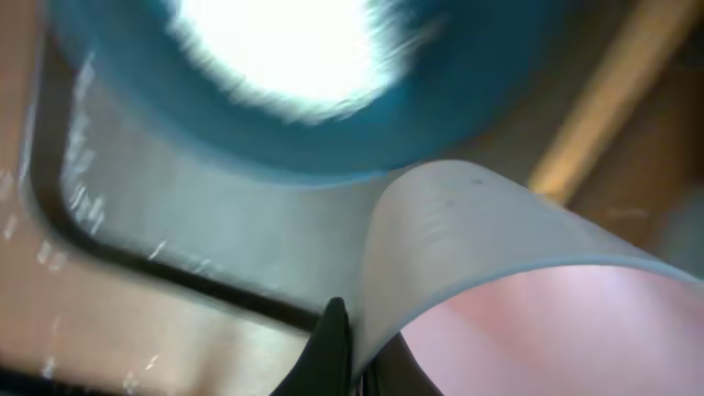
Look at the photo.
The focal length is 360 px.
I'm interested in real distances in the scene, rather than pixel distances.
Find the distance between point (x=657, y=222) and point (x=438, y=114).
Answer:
6.6 inches
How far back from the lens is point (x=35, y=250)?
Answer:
8.9 inches
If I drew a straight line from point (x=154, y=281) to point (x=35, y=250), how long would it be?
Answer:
2.9 inches
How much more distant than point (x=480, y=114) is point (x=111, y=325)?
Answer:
1.7 inches
